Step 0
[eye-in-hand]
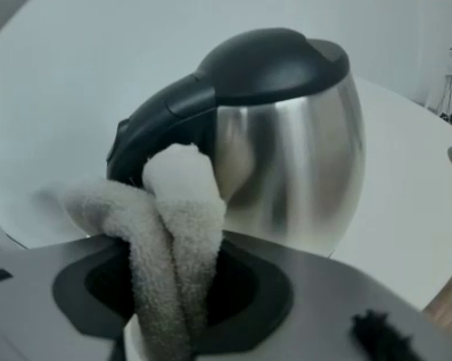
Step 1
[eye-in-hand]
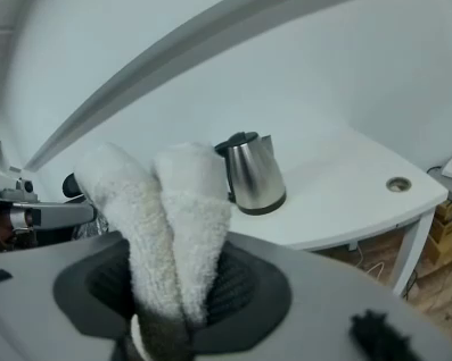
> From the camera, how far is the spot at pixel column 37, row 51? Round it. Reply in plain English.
The spot at pixel column 37, row 51 sits about 0.60 m away.
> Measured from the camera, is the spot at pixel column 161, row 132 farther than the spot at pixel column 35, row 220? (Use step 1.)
yes
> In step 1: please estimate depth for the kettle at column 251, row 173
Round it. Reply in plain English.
That's 0.45 m.
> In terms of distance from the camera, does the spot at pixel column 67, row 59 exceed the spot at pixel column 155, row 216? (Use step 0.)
yes
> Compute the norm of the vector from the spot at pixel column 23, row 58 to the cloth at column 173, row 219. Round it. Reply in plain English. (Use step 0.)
Best guess: 0.63 m.
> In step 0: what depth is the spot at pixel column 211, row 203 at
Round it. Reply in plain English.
Its depth is about 0.08 m.
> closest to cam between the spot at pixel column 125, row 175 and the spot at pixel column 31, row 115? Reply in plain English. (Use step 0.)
The spot at pixel column 125, row 175 is closest.
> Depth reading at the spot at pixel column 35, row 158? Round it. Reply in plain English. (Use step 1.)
It's 1.44 m away.
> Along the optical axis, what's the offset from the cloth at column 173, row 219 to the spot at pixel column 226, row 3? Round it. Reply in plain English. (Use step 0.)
The gap is 0.22 m.
